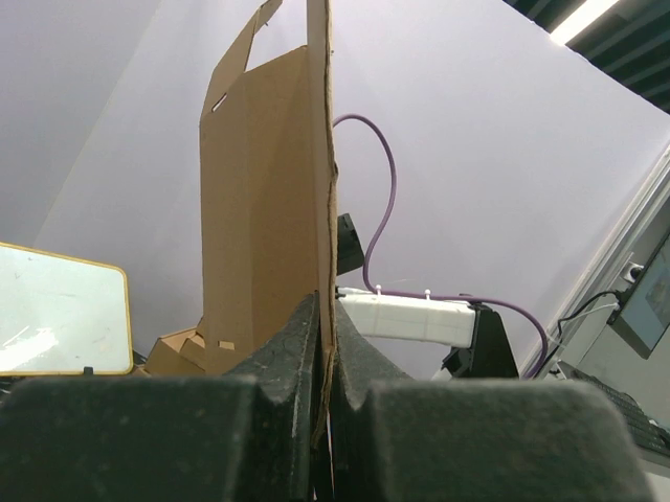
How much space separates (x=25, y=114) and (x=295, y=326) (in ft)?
2.75

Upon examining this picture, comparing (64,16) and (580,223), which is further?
(580,223)

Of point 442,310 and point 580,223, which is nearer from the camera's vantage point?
point 442,310

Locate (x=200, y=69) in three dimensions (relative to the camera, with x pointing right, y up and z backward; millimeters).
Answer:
(-263, 382, -844)

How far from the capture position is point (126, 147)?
871 millimetres

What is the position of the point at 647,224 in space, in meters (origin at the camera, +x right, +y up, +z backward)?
(0.604, 0.056, -0.765)

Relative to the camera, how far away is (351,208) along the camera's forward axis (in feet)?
2.72

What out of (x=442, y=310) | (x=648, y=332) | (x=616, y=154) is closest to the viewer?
(x=442, y=310)

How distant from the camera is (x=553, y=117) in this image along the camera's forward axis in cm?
79.1

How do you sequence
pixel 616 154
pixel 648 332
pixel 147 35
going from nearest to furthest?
pixel 648 332 → pixel 616 154 → pixel 147 35

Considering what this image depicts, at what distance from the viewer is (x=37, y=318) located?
0.63 m

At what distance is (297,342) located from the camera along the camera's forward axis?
9.7cm

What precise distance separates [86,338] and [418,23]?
32.82 inches

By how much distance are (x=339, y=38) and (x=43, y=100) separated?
0.56 metres

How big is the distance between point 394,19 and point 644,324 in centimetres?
72.7

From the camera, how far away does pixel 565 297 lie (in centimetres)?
82.2

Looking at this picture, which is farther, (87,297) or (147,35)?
(147,35)

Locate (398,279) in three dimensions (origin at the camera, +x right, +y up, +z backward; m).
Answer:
(0.145, -0.053, -0.841)

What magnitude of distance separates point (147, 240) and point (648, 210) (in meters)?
1.01

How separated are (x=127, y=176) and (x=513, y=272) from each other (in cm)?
83.2

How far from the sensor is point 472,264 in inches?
32.60

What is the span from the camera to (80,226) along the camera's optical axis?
89.0 cm

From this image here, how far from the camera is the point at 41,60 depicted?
2.256 ft
